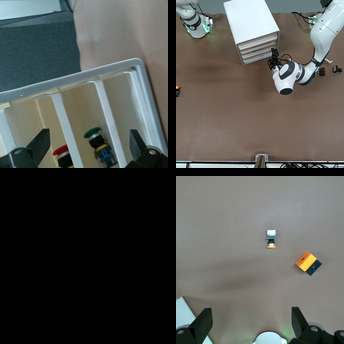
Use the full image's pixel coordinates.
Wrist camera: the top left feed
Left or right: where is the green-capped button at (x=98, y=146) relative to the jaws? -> Hmm, right.
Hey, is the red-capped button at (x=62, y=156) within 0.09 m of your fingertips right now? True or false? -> false
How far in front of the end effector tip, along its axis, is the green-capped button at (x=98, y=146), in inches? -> 3.4 in along the approach axis.
